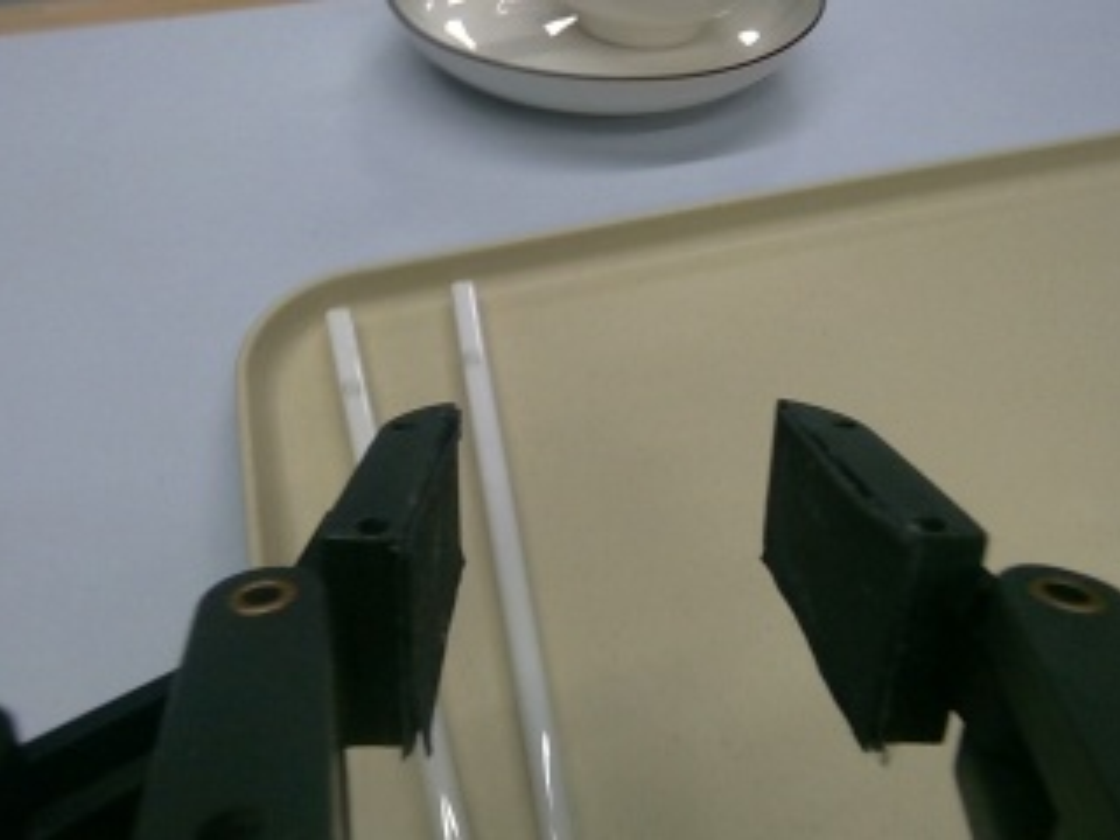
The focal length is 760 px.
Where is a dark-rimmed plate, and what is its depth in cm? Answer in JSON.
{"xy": [603, 50], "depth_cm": 31.9}
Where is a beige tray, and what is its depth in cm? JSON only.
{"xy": [1020, 351], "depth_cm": 21.7}
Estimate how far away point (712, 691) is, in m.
0.154
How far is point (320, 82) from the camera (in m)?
0.315
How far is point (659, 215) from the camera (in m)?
0.232
